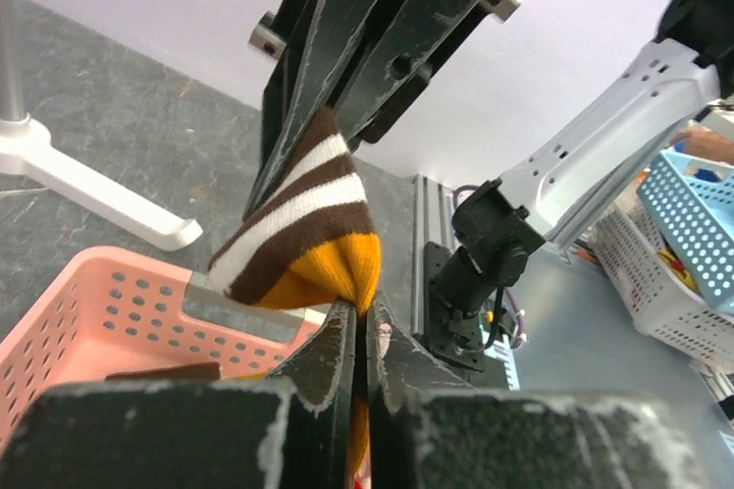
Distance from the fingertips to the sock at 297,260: 30 mm.
